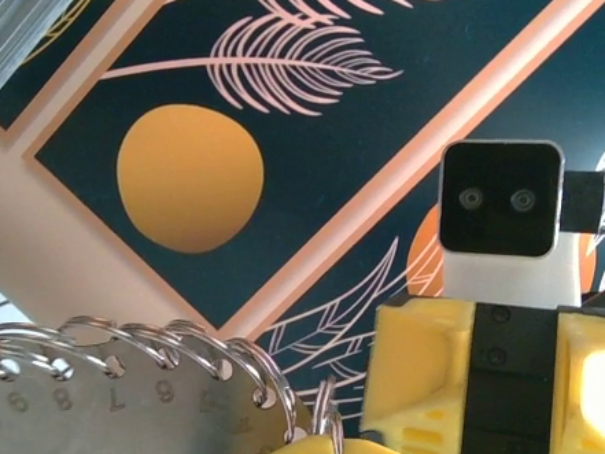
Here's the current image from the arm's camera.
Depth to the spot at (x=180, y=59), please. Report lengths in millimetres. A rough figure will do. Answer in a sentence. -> The distance between the camera and the spot at (x=180, y=59) comes out to 651 millimeters.
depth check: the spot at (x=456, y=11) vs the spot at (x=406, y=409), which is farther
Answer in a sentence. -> Of the pair the spot at (x=456, y=11) and the spot at (x=406, y=409), the one farther out is the spot at (x=456, y=11).
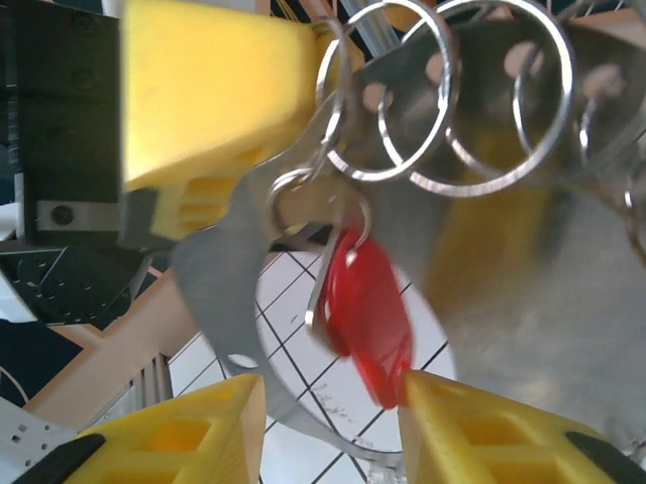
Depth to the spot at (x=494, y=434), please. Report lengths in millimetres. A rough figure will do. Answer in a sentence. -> The distance between the camera and the spot at (x=494, y=434) comes out to 72 millimeters.
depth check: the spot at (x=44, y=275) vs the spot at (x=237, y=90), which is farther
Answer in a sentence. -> Of the pair the spot at (x=44, y=275) and the spot at (x=237, y=90), the one farther out is the spot at (x=44, y=275).
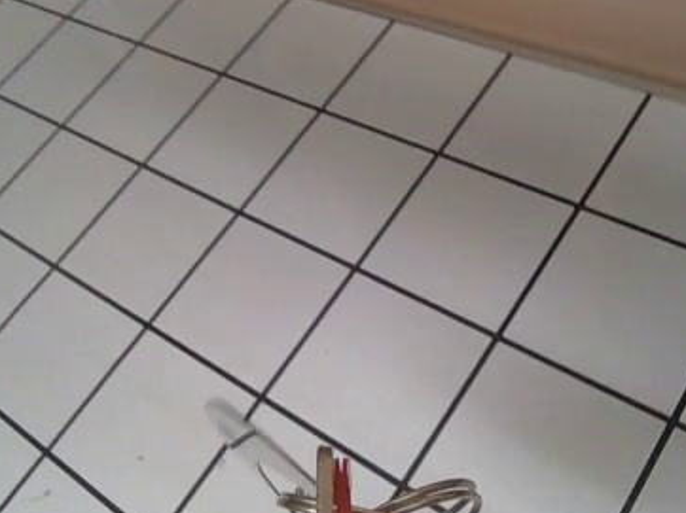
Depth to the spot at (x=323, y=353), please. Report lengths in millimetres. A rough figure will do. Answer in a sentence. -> The distance between the camera and the spot at (x=323, y=353) comes out to 446 millimeters.
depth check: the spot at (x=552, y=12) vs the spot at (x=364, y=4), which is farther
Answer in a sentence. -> Of the pair the spot at (x=552, y=12) and the spot at (x=364, y=4), the one farther out is the spot at (x=364, y=4).
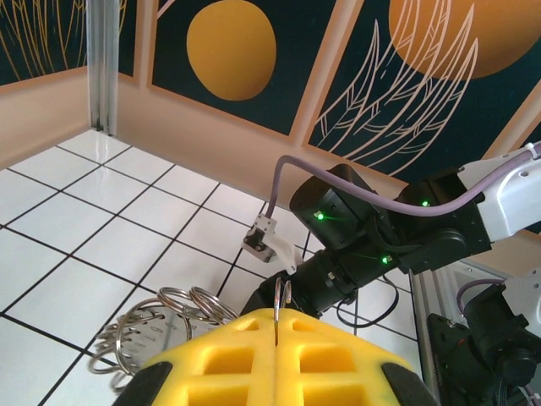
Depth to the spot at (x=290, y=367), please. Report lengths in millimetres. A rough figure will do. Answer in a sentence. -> The distance between the camera and the spot at (x=290, y=367) comes out to 63 millimeters.
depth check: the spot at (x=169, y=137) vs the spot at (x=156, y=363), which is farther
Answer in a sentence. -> Of the pair the spot at (x=169, y=137) and the spot at (x=156, y=363), the one farther out is the spot at (x=169, y=137).
